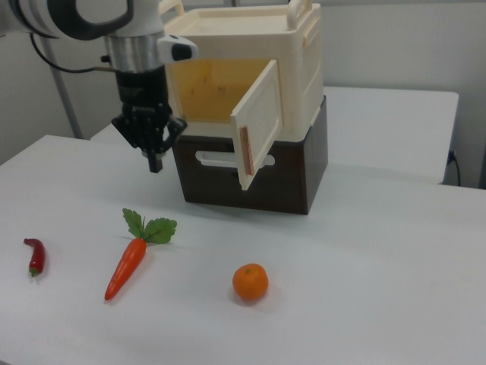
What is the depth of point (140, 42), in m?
0.65
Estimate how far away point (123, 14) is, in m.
0.60
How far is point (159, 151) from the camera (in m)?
0.76
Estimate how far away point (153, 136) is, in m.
0.74
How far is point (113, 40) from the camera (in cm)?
64.6
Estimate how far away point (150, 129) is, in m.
0.73
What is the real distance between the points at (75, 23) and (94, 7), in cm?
3.1
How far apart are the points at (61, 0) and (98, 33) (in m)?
0.06
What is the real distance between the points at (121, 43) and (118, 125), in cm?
15.5
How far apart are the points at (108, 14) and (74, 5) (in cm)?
4.5
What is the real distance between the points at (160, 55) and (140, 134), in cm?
13.8
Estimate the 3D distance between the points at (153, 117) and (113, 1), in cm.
19.4
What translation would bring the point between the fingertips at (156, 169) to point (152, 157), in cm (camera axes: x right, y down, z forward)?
-0.2, -2.0, -2.5
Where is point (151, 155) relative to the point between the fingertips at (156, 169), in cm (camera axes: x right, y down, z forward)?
-0.3, -2.3, -2.6
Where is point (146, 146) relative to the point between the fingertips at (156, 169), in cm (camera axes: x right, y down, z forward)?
-0.9, -3.8, -3.3
